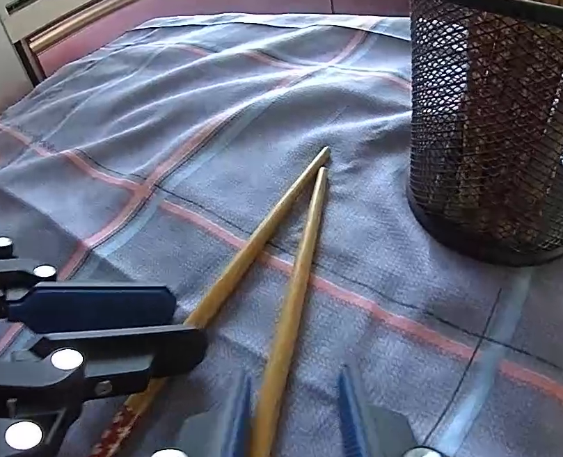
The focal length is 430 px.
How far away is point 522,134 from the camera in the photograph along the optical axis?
11.0cm

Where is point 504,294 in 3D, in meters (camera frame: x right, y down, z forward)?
(0.077, 0.021, 0.132)

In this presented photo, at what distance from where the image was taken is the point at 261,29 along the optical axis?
13.52 inches

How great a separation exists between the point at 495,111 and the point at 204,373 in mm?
123

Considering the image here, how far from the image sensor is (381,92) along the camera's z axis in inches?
9.25

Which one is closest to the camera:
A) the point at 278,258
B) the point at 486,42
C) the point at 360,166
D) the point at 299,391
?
the point at 486,42

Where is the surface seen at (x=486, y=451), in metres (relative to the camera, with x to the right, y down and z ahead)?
(0.058, 0.061, 0.097)

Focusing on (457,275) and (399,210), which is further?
(399,210)

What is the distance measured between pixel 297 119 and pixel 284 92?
3.1 centimetres

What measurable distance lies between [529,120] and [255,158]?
0.134 metres

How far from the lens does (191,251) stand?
0.572 feet

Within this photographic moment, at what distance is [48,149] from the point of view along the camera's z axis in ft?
0.911

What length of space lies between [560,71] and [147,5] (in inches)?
27.00

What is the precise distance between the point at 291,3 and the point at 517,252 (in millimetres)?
906

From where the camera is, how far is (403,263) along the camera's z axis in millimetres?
150

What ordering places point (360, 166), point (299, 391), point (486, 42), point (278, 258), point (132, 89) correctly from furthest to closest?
point (132, 89), point (360, 166), point (278, 258), point (299, 391), point (486, 42)

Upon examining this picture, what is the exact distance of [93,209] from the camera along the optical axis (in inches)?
8.16

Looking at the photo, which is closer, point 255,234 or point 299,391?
point 299,391

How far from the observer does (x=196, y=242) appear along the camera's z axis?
0.581 feet

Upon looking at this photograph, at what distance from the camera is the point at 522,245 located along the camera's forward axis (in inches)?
5.38

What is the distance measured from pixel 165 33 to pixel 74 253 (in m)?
0.301

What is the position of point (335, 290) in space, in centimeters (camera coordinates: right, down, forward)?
(1.9, 2.2, 14.8)

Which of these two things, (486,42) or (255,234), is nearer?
(486,42)
